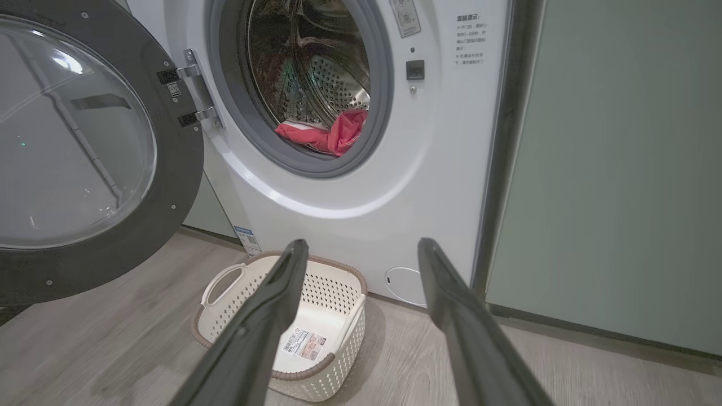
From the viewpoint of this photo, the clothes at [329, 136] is 58.2 cm away.
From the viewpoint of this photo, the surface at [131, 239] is 46.8 cm away.
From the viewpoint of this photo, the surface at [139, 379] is 59.8 cm away.
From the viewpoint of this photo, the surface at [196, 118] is 52.5 cm away.
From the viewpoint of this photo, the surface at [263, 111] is 58.7 cm away.
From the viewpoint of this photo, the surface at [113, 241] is 44.3 cm away.
